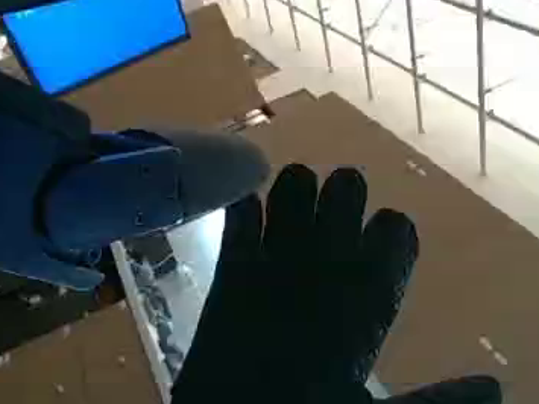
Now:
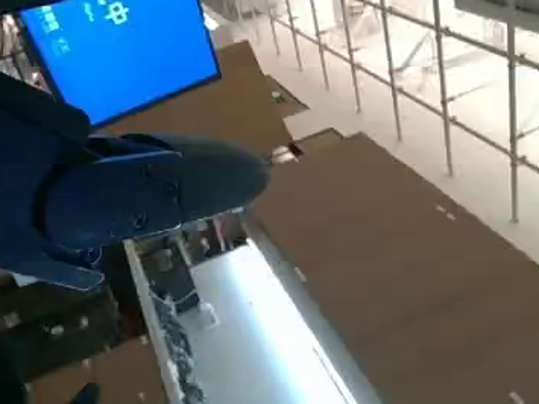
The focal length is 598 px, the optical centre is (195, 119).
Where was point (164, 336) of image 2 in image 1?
[143, 300]
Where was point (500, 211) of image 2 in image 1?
[469, 166]
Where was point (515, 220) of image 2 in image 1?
[483, 174]
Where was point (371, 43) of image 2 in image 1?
[340, 2]
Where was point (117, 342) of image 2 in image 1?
[95, 307]
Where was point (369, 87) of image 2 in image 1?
[339, 46]
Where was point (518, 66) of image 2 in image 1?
[486, 21]
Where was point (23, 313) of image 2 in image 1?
[0, 284]
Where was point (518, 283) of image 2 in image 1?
[487, 234]
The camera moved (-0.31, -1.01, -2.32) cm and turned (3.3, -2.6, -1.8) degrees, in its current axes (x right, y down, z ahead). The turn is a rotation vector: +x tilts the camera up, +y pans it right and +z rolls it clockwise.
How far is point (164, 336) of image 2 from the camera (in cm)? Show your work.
Match in image 1: (143, 300)
Lens distortion: small
Corrected for the turn = (143, 300) rotated by (-3.3, 2.6, 1.8) degrees = (163, 336)
Shift in x = 163 - 164 = -1 px, too small to triangulate
Depth ≈ 292.5 cm
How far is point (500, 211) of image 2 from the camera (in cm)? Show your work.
Match in image 1: (469, 166)
Lens distortion: small
Corrected for the turn = (469, 166) rotated by (-3.3, 2.6, 1.8) degrees = (502, 212)
Shift in x = 502 - 500 = 2 px, too small to triangulate
Depth ≈ 319.5 cm
